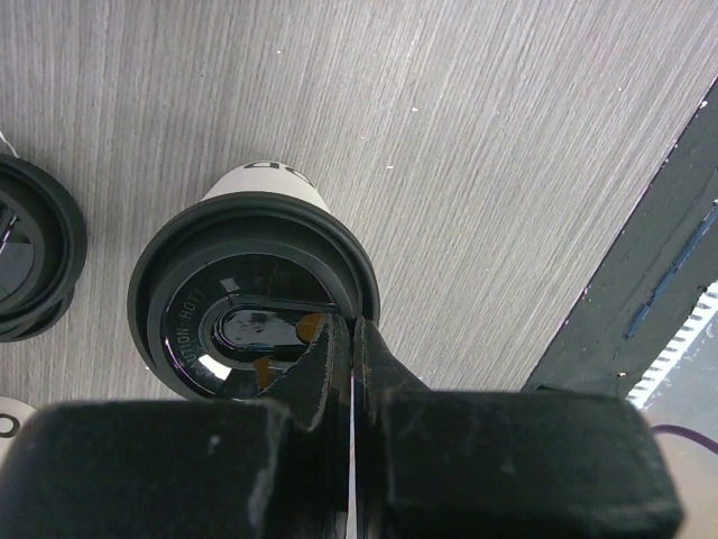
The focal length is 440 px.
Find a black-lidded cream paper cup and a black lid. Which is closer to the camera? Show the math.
Black-lidded cream paper cup: pixel (236, 281), depth ≈ 14.2 cm
Black lid: pixel (43, 236), depth ≈ 20.8 cm
Depths: 14.2 < 20.8
Answer: black-lidded cream paper cup
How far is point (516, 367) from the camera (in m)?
0.35
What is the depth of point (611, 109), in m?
0.26
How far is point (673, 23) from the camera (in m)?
0.24
